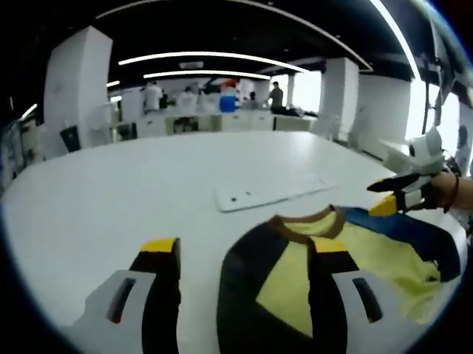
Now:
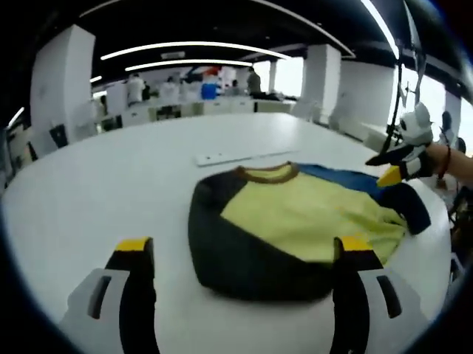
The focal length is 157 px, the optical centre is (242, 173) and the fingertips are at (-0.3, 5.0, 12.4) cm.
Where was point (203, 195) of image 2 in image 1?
[234, 272]
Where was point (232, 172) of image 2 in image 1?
[268, 225]
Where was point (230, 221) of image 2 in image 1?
[268, 309]
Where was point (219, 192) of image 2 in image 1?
[254, 262]
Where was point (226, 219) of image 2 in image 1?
[263, 306]
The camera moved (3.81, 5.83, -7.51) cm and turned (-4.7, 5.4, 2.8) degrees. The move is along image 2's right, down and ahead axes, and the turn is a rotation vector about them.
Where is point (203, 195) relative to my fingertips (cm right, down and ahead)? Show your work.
Match in image 1: (234, 272)
Lens distortion: too large to triangulate
Estimated depth ≈ 21.5 cm
Right of the camera ≈ -5.4 cm
Down from the camera ≈ 3.2 cm
Offset = (right, down, depth) − fingertips = (-5.4, 3.2, 21.5) − (-0.3, 5.0, 12.4) = (-5.1, -1.8, 9.1) cm
Would the fingertips close on that exact spot? no
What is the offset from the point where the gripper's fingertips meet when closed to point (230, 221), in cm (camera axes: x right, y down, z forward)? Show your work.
Match in image 1: (268, 309)
Lens distortion: too large to triangulate
Estimated depth ≈ 19.2 cm
Right of the camera ≈ -1.5 cm
Down from the camera ≈ 6.1 cm
Offset = (right, down, depth) − fingertips = (-1.5, 6.1, 19.2) − (-0.3, 5.0, 12.4) = (-1.2, 1.1, 6.8) cm
Would the fingertips close on that exact spot? no
